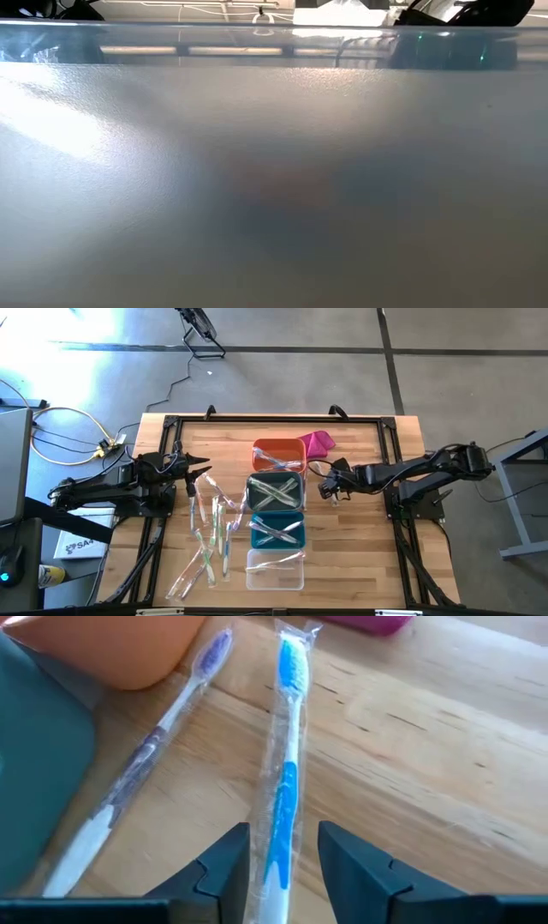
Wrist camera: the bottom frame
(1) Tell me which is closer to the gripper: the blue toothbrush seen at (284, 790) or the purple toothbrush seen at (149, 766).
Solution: Pretty sure it's the blue toothbrush.
